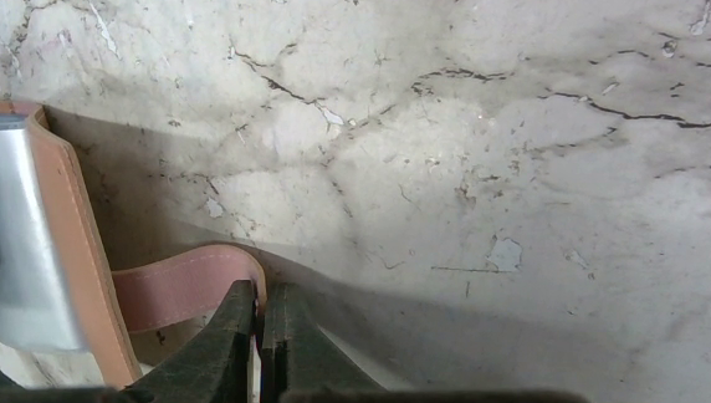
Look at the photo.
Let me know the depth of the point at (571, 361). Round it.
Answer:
12 cm.
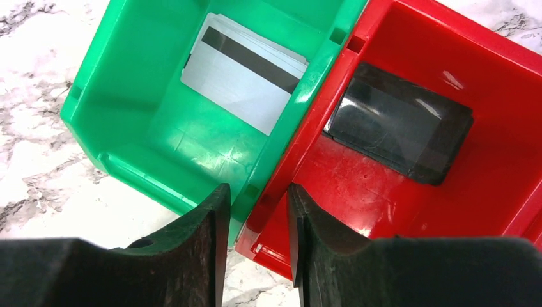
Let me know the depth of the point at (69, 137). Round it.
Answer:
24 cm.
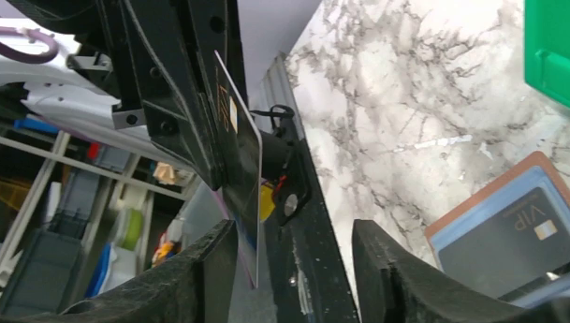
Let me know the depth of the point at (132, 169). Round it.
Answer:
272 cm.
